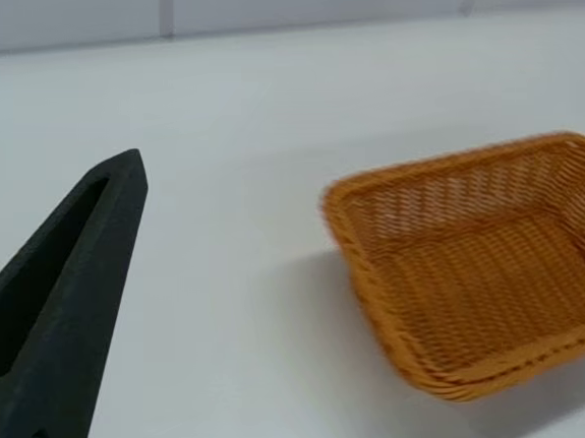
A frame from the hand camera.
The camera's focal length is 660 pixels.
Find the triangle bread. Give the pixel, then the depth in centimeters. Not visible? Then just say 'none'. none
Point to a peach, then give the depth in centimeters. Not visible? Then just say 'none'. none
Say which is nearer to the lens: point 306,313 or point 303,56. Reply in plain English. Comparing point 306,313 and point 303,56, the smaller distance from the camera belongs to point 306,313.
